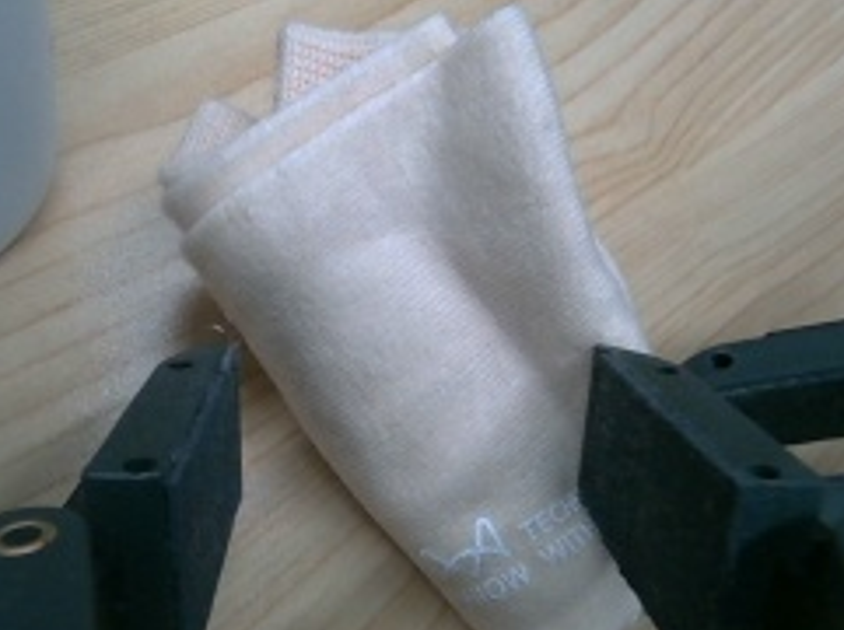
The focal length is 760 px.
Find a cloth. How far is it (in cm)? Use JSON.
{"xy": [397, 257], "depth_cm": 9.1}
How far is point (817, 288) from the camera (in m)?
0.16
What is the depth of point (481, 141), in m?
0.09
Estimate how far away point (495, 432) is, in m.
0.09
